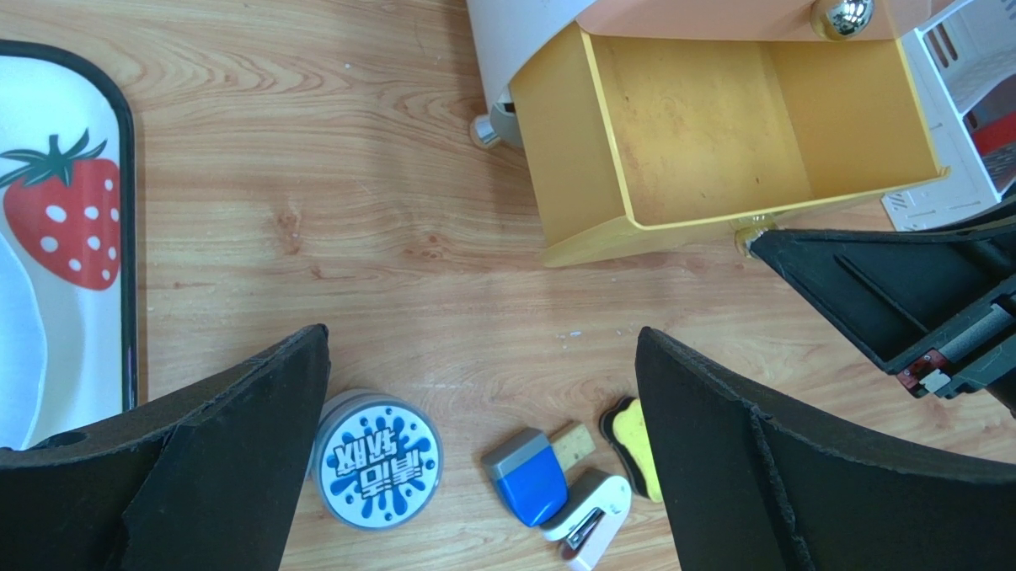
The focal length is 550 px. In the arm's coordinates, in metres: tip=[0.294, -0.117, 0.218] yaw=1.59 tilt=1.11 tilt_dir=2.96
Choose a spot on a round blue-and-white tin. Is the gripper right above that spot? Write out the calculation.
Round blue-and-white tin: pixel (377, 458)
Where the gripper would land: (355, 361)
Offset right in the picture ≈ 0.003 m
Offset up in the picture ≈ -0.049 m
Picture right, in the arm's axes = (cos(yaw), sin(yaw)) = (cos(1.59), sin(1.59)) = (-0.019, 1.000)
Picture up, in the arm's axes = (-sin(yaw), cos(yaw)) = (-1.000, -0.019)
Move = offset right · picture right + offset up · picture up = 0.003 · (-0.019, 1.000) + (-0.049) · (-1.000, -0.019) = (0.049, 0.004) m
New position = tip + move = (0.294, -0.117) + (0.049, 0.004) = (0.343, -0.113) m
Distance to move = √(0.049² + 0.004²) = 0.049 m
Lined up (within 0.02 m)? 0.049 ≥ 0.02, so no
